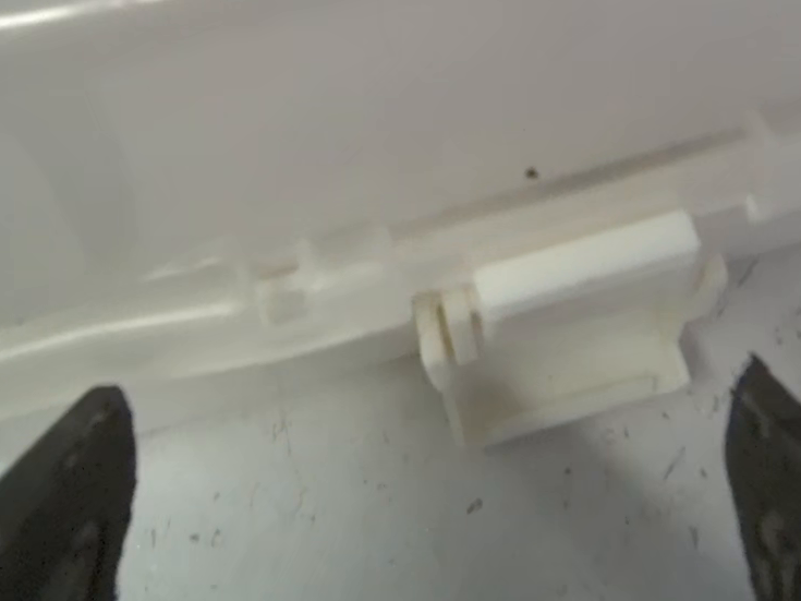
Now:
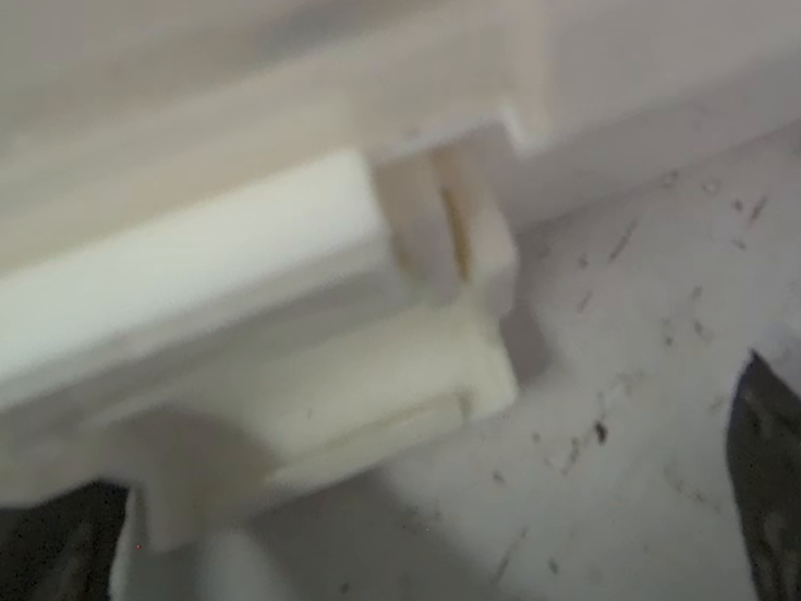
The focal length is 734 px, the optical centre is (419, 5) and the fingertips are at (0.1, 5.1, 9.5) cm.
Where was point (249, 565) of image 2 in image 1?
[496, 467]
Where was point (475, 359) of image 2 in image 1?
[658, 353]
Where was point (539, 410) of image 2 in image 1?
[697, 388]
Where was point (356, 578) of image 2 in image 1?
[575, 466]
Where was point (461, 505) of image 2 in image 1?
[642, 431]
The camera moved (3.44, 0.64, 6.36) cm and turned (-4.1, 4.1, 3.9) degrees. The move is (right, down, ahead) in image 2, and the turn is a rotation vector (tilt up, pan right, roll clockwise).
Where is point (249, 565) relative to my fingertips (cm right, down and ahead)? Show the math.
Match in image 1: (496, 467)
Lens distortion: small
With the camera's turn undone = (496, 467) rotated by (4.1, -4.1, -3.9) degrees = (469, 390)
Shift in x = 469 - 249 = 220 px
Pixels from centre = 469 - 419 = 50 px
Depth = (focal length * move right - pixels from centre * move ahead) / shift = (734 * 3.44 - 50 * 6.36) / 220 = (2524.96 - 318) / 220 = 2206.96 / 220 = 10.0 cm
Right of the camera ≈ -2.3 cm
Down from the camera ≈ 7.1 cm
Offset = (right, down, depth) - fingertips = (-2.3, 7.1, 10.0) - (0.1, 5.1, 9.5) = (-2.4, 2.0, 0.5) cm
Would the fingertips close on that exact spot? no
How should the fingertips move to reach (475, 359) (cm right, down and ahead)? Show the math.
Match in image 1: (658, 353)
Lens distortion: small
With the camera's turn undone = (658, 353) rotated by (4.1, -4.1, -3.9) degrees = (615, 270)
Shift in x = 615 - 475 = 140 px
Pixels from centre = 615 - 419 = 196 px
Depth = (focal length * move right - pixels from centre * move ahead) / shift = (734 * 3.44 - 196 * 6.36) / 140 = (2524.96 - 1246.56) / 140 = 1278.4 / 140 = 9.1 cm
Right of the camera ≈ 0.7 cm
Down from the camera ≈ 4.1 cm
Offset = (right, down, depth) - fingertips = (0.7, 4.1, 9.1) - (0.1, 5.1, 9.5) = (0.6, -1.0, -0.4) cm
Would the fingertips close on that exact spot? maybe
